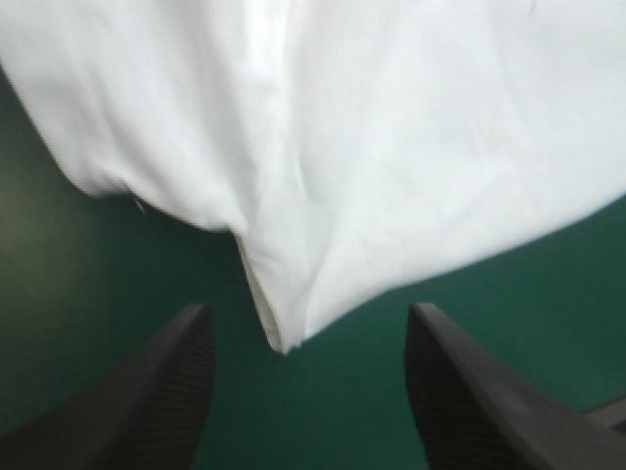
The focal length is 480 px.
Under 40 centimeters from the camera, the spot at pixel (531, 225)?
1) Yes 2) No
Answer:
1
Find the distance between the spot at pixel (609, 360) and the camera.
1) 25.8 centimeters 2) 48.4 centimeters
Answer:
1
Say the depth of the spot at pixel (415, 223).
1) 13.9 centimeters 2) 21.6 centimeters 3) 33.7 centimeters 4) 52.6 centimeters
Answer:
2
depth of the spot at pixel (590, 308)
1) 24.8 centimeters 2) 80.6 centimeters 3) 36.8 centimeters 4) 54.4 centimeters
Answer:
1
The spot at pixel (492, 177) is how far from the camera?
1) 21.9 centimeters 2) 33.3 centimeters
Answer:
1
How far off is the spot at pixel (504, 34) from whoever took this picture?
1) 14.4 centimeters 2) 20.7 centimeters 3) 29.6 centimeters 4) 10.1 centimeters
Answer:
2
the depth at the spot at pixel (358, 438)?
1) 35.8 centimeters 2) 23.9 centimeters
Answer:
2
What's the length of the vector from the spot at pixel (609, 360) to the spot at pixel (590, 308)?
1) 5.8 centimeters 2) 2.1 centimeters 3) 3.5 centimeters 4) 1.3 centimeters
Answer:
3
